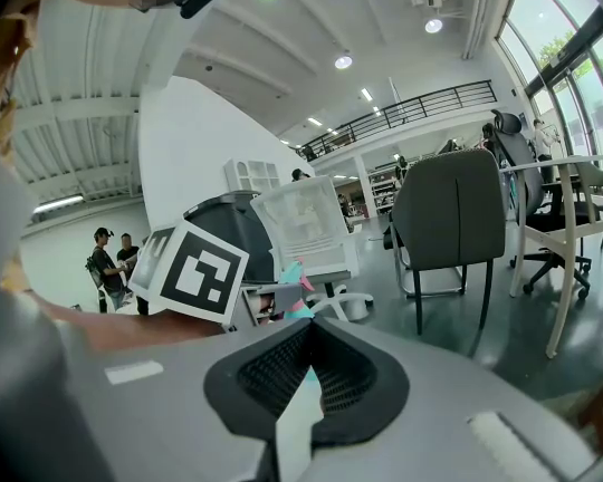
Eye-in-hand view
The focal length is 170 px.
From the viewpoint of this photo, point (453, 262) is 0.5 m away.
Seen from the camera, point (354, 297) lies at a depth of 1.1 m.
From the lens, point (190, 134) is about 1.9 m away.
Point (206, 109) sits 2.1 m from the camera.
